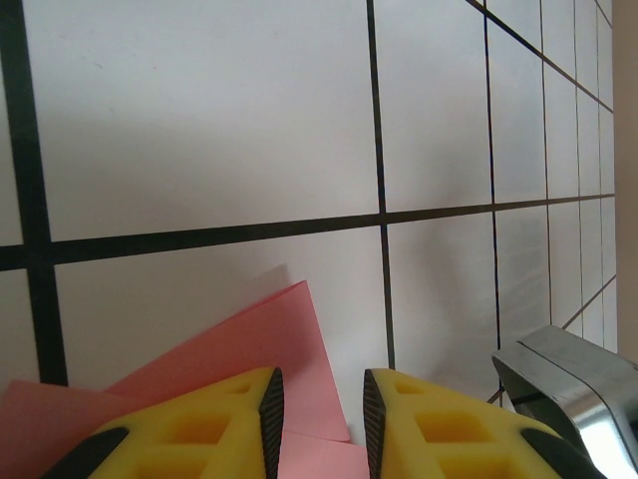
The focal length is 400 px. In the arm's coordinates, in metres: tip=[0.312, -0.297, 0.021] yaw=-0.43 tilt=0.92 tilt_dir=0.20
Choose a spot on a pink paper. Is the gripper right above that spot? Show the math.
Pink paper: at (273, 333)
Going straight down, the gripper lands at: (281, 372)
Gap right in the picture ≈ -0.003 m
Gap up in the picture ≈ 0.011 m
Picture right, in the arm's axes = (cos(yaw), sin(yaw)) = (cos(-0.43), sin(-0.43)) = (0.909, -0.417)
Picture up, in the arm's axes = (-sin(yaw), cos(yaw)) = (0.417, 0.909)
Move = gap right × picture right + gap up × picture up = -0.003 × (0.909, -0.417) + 0.011 × (0.417, 0.909) = (0.002, 0.011) m
New position = tip + move = (0.312, -0.297) + (0.002, 0.011) = (0.314, -0.286) m
Length of the move = √(0.002² + 0.011²) = 0.011 m
Lined up (within 0.02 m)? 0.011 < 0.02, so yes
